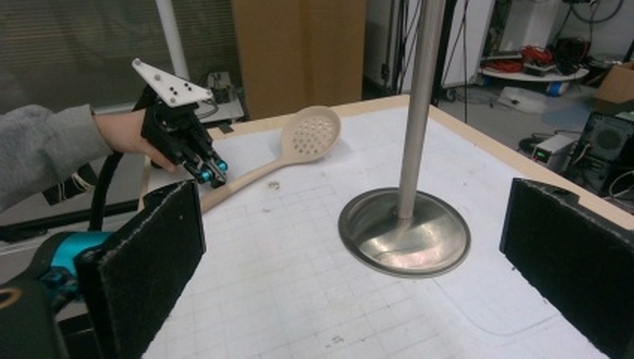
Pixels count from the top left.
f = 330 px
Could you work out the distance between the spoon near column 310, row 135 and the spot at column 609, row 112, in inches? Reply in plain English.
The actual distance between the spoon near column 310, row 135 and the spot at column 609, row 112 is close to 60.9 inches.
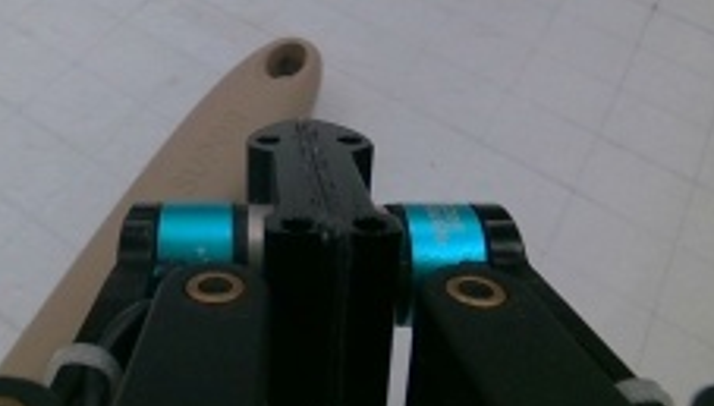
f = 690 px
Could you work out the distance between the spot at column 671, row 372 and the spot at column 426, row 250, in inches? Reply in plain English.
The actual distance between the spot at column 671, row 372 and the spot at column 426, row 250 is close to 3.7 inches.
